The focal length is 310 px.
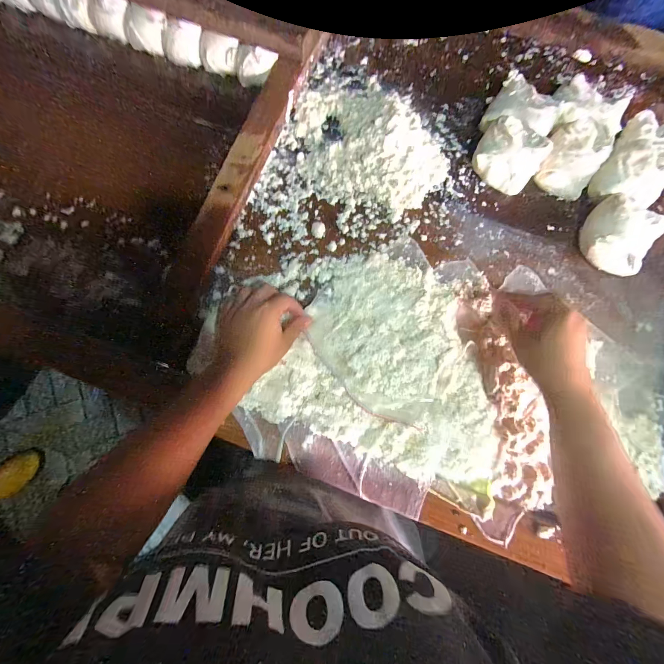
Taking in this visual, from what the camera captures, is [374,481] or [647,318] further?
[647,318]

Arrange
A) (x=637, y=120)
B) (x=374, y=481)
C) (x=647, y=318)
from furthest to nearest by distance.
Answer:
(x=637, y=120) > (x=647, y=318) > (x=374, y=481)

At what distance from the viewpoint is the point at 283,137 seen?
447 millimetres

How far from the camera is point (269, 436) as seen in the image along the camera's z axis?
0.347 meters

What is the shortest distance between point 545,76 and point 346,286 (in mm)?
457

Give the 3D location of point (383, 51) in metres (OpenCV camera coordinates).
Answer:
(0.079, -0.432, 0.479)

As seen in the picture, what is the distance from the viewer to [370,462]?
1.126 feet

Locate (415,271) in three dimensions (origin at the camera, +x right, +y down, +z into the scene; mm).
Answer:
(108, -78, 402)

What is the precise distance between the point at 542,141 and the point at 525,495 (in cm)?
43.6

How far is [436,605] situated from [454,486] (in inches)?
6.55

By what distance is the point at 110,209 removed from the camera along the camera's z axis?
42.6 centimetres

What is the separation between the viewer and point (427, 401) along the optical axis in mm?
353

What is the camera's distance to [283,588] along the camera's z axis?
21.2 cm

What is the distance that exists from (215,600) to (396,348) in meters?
0.272

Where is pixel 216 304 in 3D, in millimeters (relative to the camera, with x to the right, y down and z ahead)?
(-146, -35, 394)

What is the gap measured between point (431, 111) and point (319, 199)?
0.218 metres

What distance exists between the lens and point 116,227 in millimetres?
421

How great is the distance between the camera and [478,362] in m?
0.372

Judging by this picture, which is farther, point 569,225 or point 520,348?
point 569,225

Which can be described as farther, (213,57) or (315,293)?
(213,57)

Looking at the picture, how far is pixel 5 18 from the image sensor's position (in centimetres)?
50.7

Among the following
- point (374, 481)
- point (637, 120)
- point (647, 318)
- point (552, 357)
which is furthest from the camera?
point (637, 120)

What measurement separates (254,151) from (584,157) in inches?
17.30
